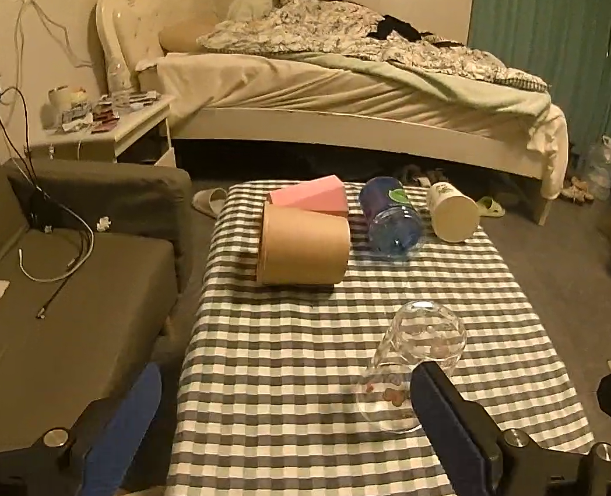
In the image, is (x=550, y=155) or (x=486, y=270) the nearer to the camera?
(x=486, y=270)

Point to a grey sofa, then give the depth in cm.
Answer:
(60, 355), 50.1 cm

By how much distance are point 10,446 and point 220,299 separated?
43.9 centimetres

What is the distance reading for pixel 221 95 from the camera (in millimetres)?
1351

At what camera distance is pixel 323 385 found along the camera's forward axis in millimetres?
296

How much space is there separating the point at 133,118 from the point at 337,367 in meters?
1.039

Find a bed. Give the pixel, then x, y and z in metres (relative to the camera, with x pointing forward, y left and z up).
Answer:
(356, 73), at (1.298, -0.208, 0.695)

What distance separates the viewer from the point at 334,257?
0.354m

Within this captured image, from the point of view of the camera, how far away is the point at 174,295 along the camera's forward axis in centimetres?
86.3

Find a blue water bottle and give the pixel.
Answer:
(390, 215)

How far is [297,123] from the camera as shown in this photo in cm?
139.9

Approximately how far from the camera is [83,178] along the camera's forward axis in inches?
29.03

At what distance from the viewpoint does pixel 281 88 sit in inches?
52.52

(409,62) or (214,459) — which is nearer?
(214,459)

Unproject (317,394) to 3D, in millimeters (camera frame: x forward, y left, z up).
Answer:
(288, -11, -124)

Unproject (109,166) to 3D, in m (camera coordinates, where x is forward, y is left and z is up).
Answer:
(0.774, 0.476, 0.206)

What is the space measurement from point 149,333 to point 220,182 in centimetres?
106.9

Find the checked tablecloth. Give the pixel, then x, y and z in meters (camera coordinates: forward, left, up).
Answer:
[298,451], at (0.244, 0.004, -0.156)

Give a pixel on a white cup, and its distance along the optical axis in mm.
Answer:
(452, 210), 459 mm

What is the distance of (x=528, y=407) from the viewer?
0.275 m

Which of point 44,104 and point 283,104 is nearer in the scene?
point 44,104

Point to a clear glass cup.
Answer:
[406, 365]

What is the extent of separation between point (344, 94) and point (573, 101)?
2.817 m
